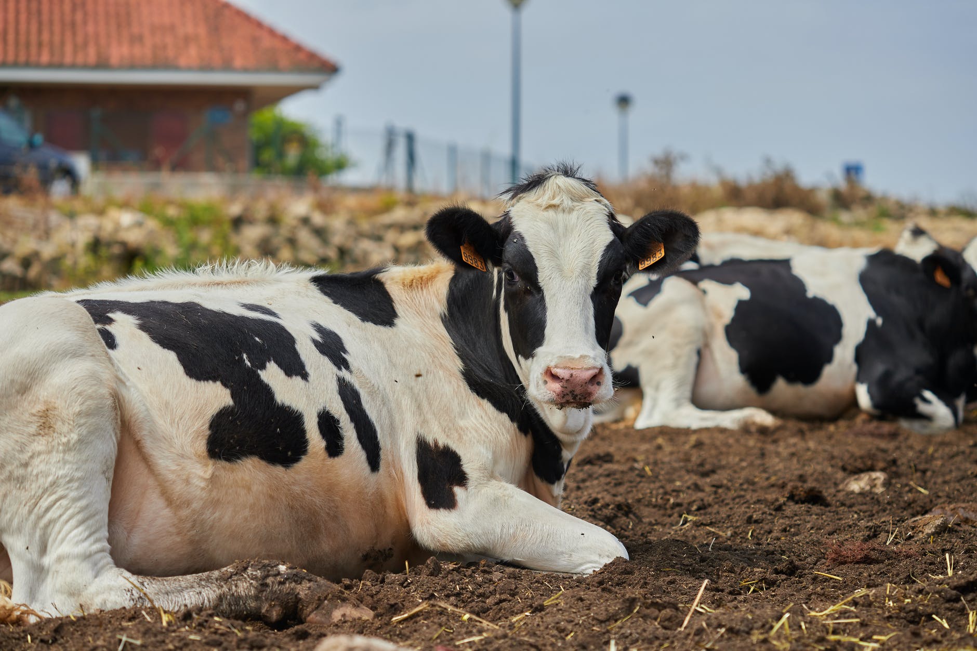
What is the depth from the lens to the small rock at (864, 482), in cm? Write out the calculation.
Edge pixels: (843, 483), (887, 483)
True size across the line of sight ≈ 28.3 cm
Size in the image = 887 − 843 = 44 px
Focal length ≈ 970 px
Depth = focal length × true size / size in the image = 970 × 28.3 / 44 = 623.9 cm
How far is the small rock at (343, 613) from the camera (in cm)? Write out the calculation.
Edge pixels: (307, 616), (373, 616)
True size across the line of sight ≈ 24.6 cm
Size in the image = 373 − 307 = 66 px
Depth = focal length × true size / size in the image = 970 × 24.6 / 66 = 361.5 cm
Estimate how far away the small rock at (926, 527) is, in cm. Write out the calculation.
Edge pixels: (909, 532), (951, 519)
True size across the line of sight ≈ 22.6 cm
Size in the image = √((951 − 909)² + (532 − 519)²) = 44 px
Depth = focal length × true size / size in the image = 970 × 22.6 / 44 = 498.2 cm
